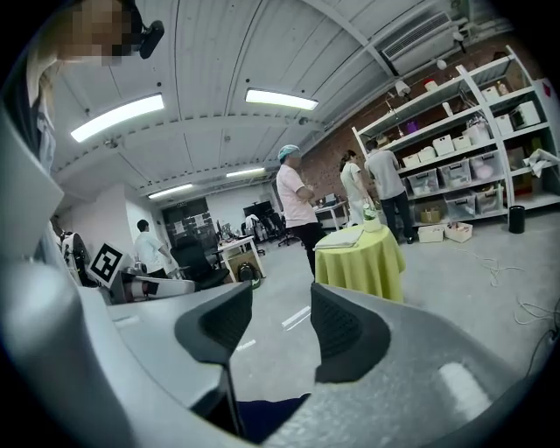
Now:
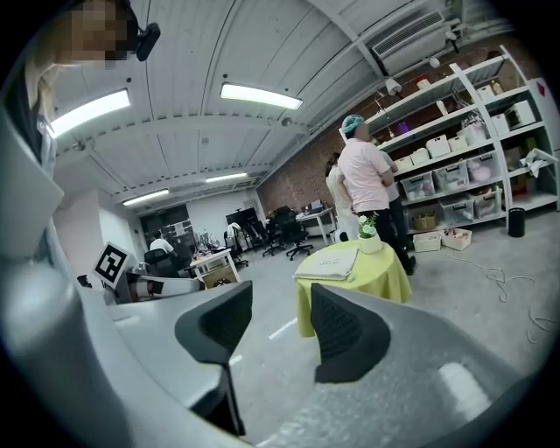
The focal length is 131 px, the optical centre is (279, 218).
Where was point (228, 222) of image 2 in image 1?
[246, 214]
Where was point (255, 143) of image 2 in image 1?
[273, 140]
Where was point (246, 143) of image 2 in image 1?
[264, 140]
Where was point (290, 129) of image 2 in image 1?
[306, 127]
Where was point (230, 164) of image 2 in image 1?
[249, 160]
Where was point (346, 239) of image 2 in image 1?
hidden
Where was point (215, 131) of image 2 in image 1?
[237, 130]
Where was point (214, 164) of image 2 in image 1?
[234, 160]
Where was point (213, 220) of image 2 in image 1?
[231, 212]
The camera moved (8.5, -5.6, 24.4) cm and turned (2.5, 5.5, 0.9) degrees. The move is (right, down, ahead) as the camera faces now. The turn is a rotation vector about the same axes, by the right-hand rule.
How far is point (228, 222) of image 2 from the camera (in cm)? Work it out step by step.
In image 1: (246, 214)
Lens distortion: small
Corrected for the turn = (246, 214) rotated by (-2.5, -5.5, -0.9) degrees = (232, 220)
Shift in x = 232 - 228 = 4 px, too small to triangulate
Depth by eye: about 472.1 cm
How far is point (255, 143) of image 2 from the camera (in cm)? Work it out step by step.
In image 1: (273, 140)
Lens distortion: too large to triangulate
Depth by eye: about 303.9 cm
